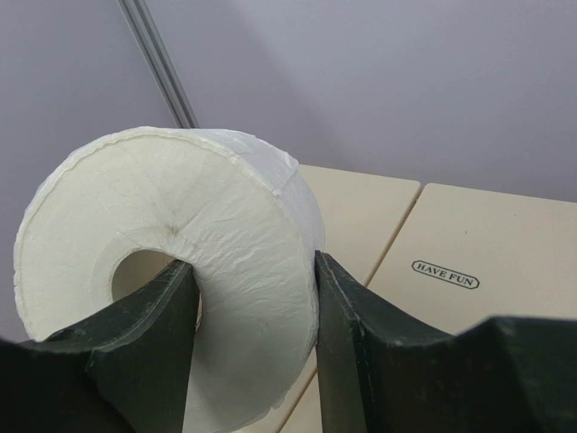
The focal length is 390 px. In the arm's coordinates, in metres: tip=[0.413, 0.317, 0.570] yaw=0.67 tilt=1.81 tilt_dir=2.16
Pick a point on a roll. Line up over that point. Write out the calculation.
Roll: pixel (194, 194)
Going straight down, the gripper lands at: (250, 259)
Error right in the image ≈ -0.005 m
Error up in the image ≈ -0.011 m (measured in the arm's xy plane; from this camera angle, the point appears above the landing spot)
Image right, in the arm's axes = (cos(yaw), sin(yaw)) = (cos(0.67), sin(0.67)) = (0.784, 0.621)
Image up, in the arm's axes = (-sin(yaw), cos(yaw)) = (-0.621, 0.784)
Move = error right × image right + error up × image up = -0.005 × (0.784, 0.621) + (-0.011) × (-0.621, 0.784) = (0.003, -0.012) m
New position = tip + move = (0.413, 0.317) + (0.003, -0.012) = (0.416, 0.305) m
Length of the move = √(0.003² + (-0.012)²) = 0.012 m
Lined up to begin with (within 0.02 m)? 0.012 < 0.02, so yes
